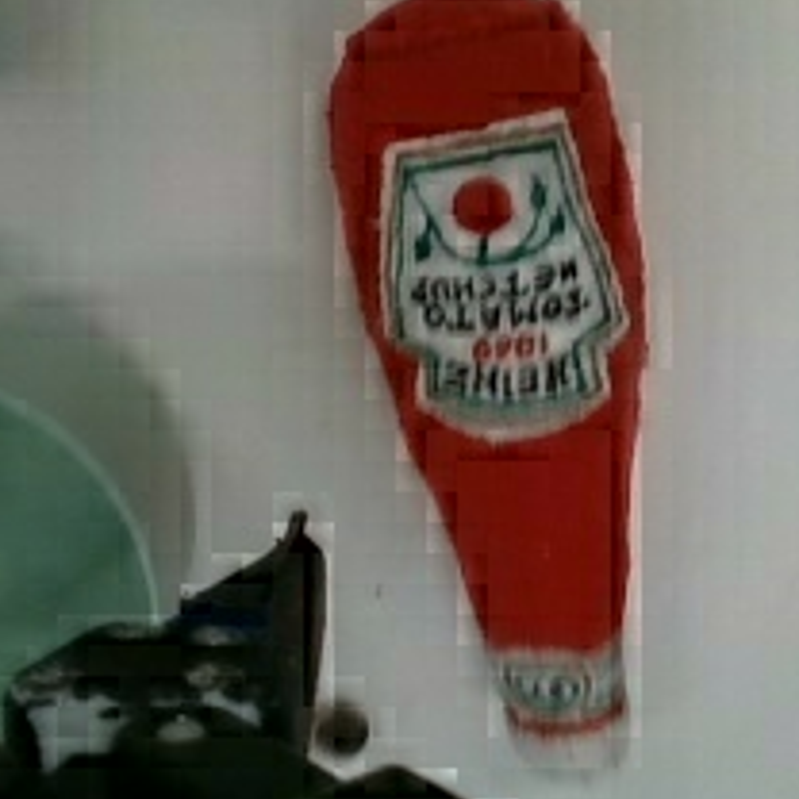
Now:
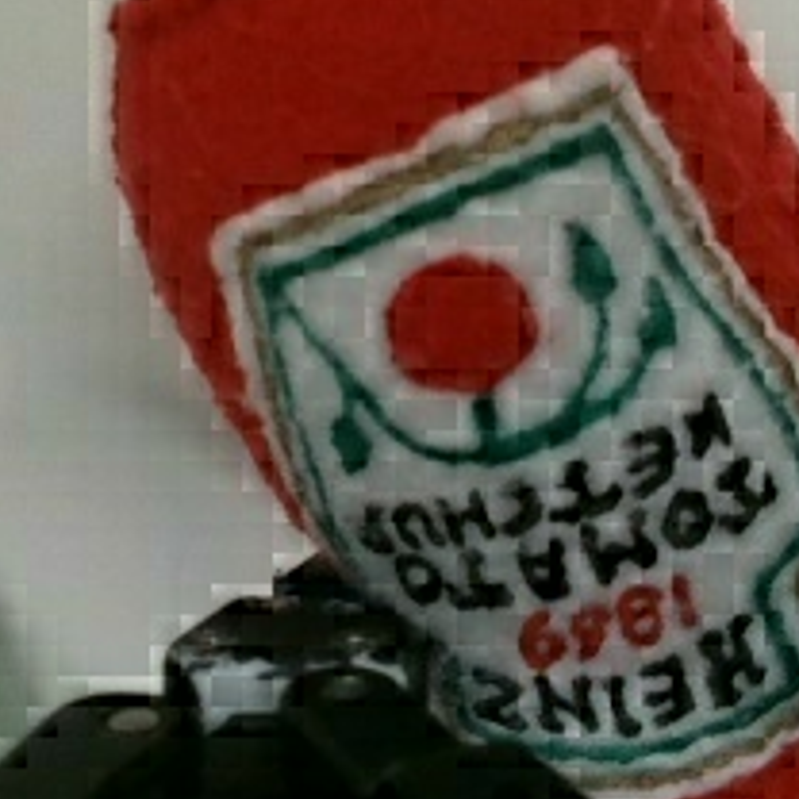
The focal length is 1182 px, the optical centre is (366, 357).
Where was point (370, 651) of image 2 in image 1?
on the gripper
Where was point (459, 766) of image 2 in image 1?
on the gripper
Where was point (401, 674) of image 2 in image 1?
on the gripper
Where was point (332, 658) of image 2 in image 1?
on the gripper
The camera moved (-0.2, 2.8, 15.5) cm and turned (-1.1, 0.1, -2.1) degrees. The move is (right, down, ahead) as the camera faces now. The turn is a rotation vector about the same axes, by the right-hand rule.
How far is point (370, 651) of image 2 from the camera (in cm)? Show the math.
Match in image 1: it moves with the camera, so can't triangulate
Depth by eye ≈ 11.8 cm
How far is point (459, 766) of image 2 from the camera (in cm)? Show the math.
Match in image 1: it moves with the camera, so can't triangulate
Depth by eye ≈ 8.8 cm
